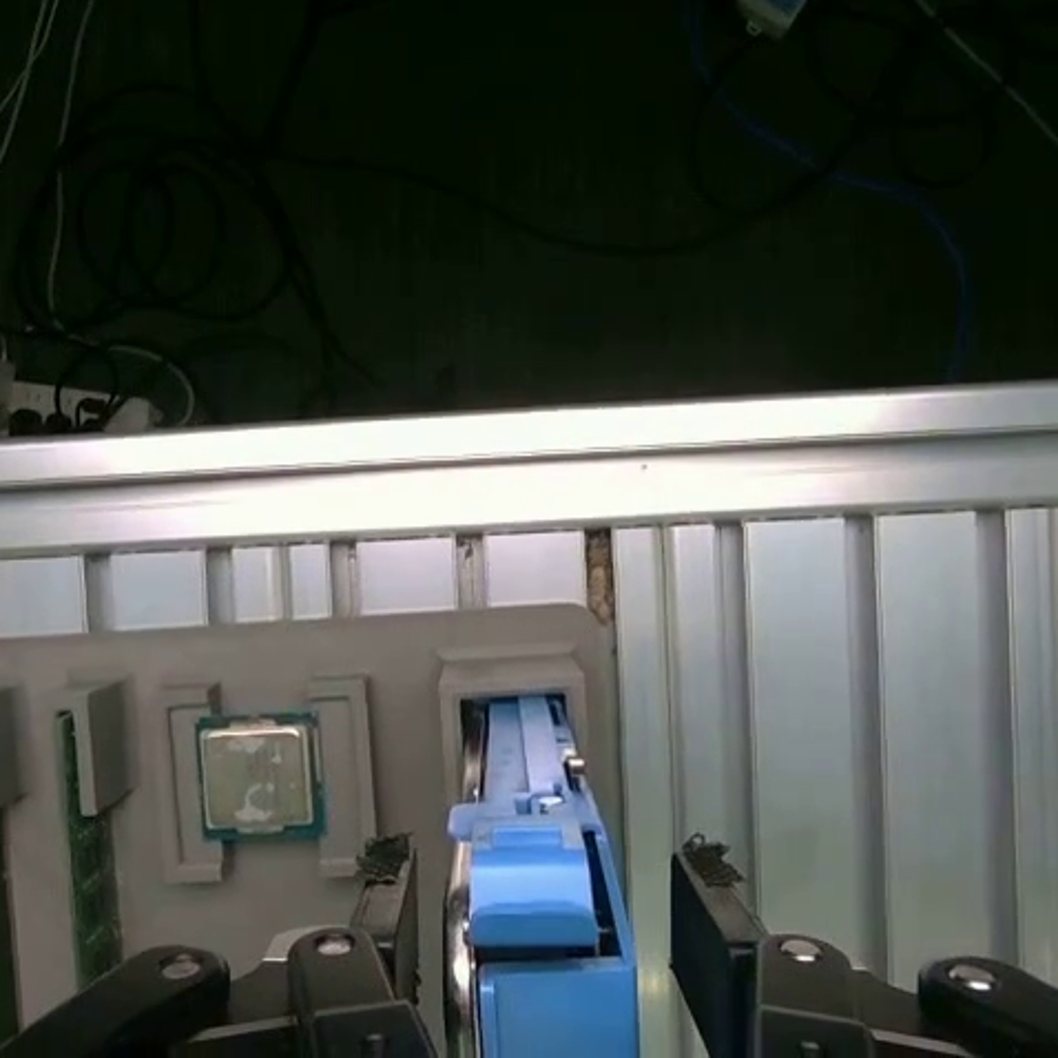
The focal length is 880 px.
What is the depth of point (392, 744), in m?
0.266
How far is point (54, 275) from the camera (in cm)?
112.1
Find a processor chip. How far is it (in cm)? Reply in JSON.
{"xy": [255, 760], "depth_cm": 25.6}
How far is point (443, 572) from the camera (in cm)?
27.3
